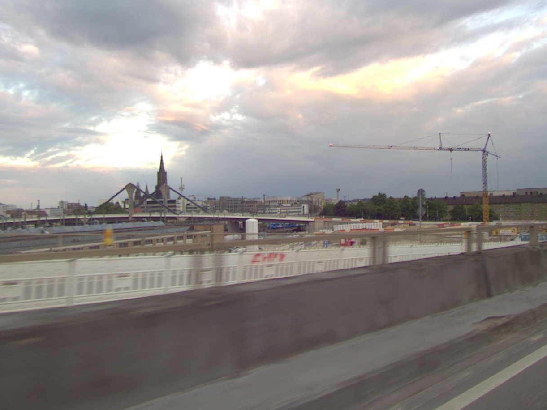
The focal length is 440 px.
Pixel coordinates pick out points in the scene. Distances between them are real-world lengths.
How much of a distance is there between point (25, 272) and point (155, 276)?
108 inches

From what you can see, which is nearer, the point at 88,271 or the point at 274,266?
the point at 88,271

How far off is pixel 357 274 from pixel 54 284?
1001cm

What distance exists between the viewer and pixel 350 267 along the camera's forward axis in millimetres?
15035

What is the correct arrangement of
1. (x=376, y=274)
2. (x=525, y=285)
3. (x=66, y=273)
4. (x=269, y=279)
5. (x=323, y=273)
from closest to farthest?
(x=525, y=285), (x=66, y=273), (x=269, y=279), (x=323, y=273), (x=376, y=274)

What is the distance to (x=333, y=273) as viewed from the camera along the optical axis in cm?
1441

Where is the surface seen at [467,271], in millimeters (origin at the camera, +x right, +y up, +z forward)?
(2607, -867, 6089)

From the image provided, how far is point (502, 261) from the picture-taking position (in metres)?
6.84

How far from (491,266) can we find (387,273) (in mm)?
9490

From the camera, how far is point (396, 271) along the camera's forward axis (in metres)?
17.5

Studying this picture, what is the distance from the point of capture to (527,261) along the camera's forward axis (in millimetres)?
7517

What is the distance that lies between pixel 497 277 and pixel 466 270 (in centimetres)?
89

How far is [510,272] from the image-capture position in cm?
696

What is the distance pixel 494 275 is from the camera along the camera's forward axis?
6637 millimetres

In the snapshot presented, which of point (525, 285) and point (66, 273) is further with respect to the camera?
point (66, 273)

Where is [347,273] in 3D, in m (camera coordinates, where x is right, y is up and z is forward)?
(2.48, -2.21, 14.99)

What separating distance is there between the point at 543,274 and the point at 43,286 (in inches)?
354

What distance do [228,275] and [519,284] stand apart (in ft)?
21.8

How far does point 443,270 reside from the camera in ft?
18.7

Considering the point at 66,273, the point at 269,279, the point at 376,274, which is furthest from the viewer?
the point at 376,274

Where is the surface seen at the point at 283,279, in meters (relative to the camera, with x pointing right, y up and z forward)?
(0.29, -2.06, 12.88)

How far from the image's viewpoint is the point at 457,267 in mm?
5959
